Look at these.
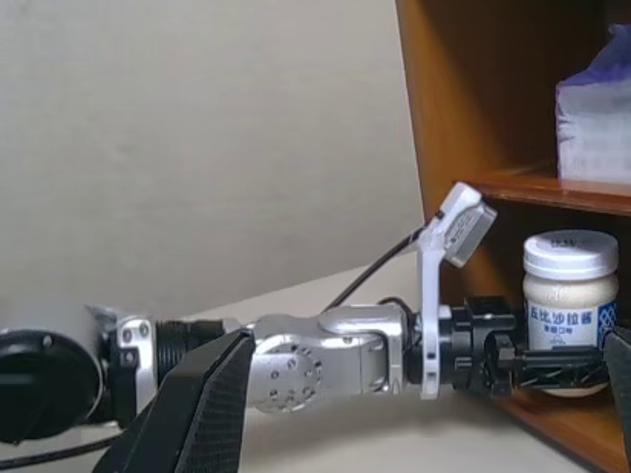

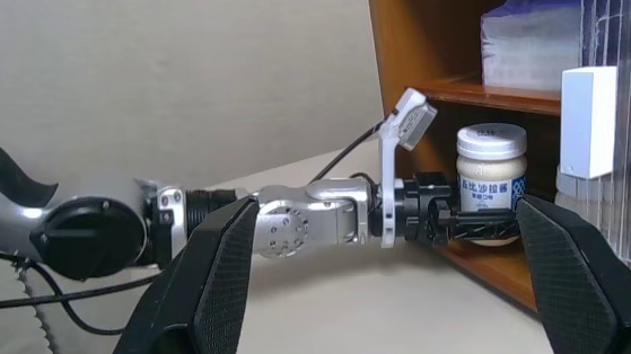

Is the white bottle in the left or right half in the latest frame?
right
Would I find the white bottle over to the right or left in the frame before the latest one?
right
